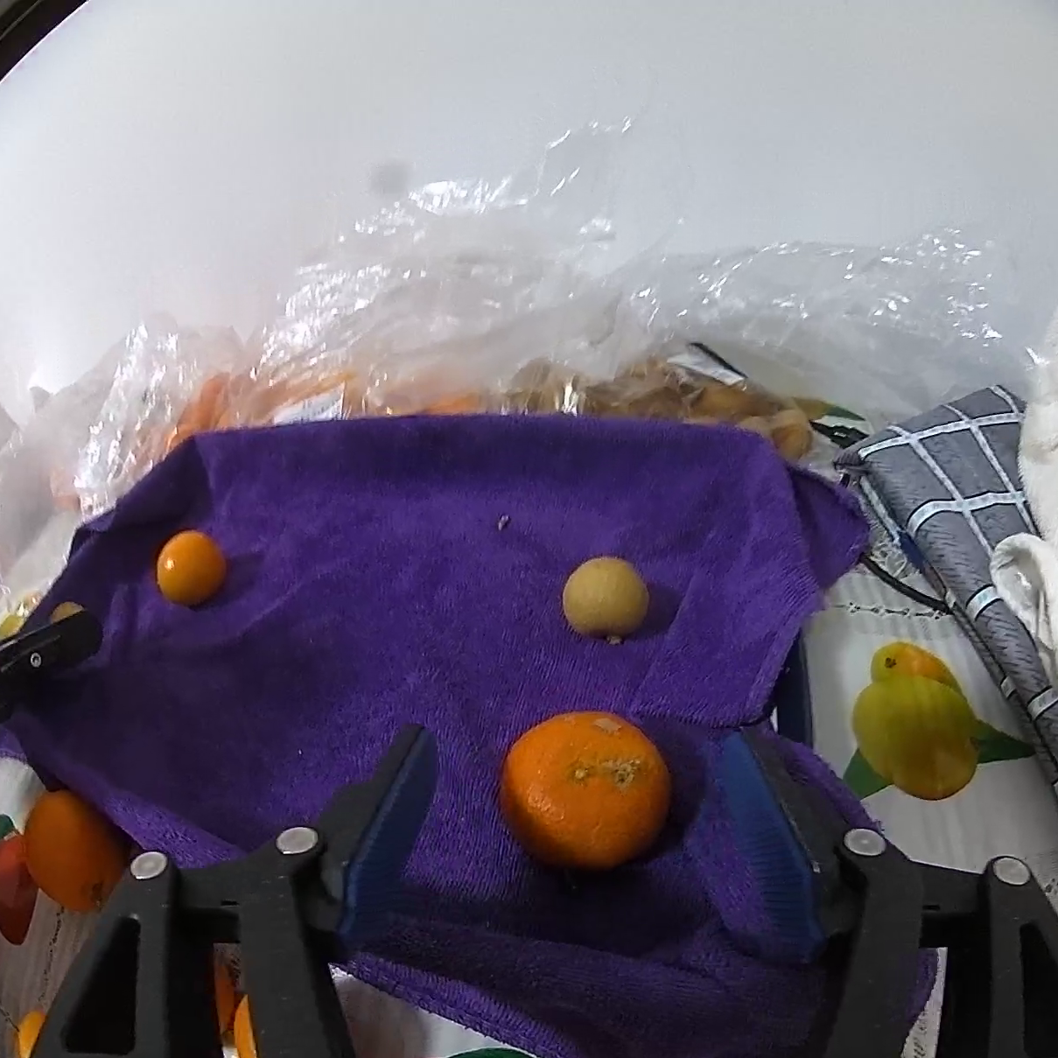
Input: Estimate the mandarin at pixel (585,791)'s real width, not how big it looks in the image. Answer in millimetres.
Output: Somewhere near 40 mm.
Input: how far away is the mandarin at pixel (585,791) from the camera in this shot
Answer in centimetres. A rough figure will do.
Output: About 12 cm from the camera.
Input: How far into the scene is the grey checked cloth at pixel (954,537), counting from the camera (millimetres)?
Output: Close to 166 mm.
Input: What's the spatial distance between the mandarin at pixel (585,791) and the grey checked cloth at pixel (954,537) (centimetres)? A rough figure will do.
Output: Around 16 cm, point to point.
